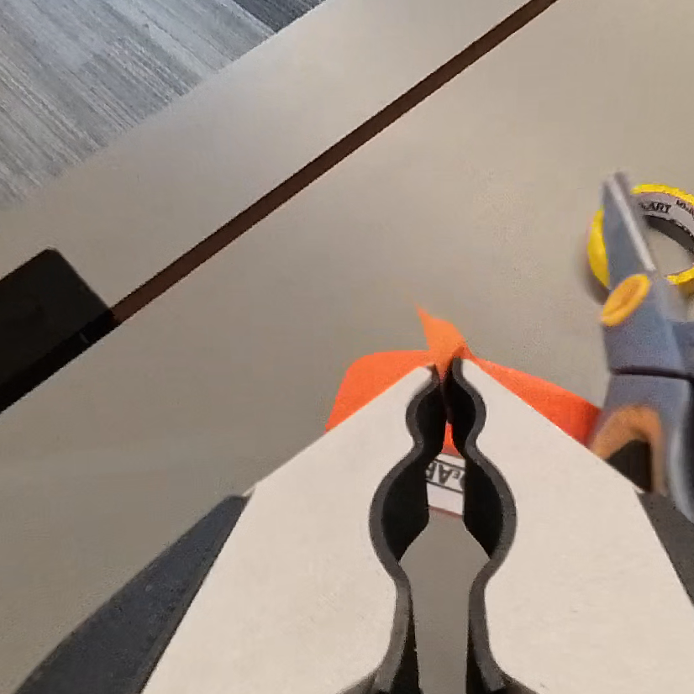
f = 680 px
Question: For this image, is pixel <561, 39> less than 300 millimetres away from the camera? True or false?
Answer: false

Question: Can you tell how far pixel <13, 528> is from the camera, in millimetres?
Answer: It's 516 millimetres away.

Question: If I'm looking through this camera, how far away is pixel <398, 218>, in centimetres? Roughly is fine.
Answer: Maybe 59 centimetres.

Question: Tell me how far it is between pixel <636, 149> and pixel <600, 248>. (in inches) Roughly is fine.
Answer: About 5 inches.

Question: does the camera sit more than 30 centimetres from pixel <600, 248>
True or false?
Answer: true

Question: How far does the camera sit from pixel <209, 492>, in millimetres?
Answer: Maybe 497 millimetres.

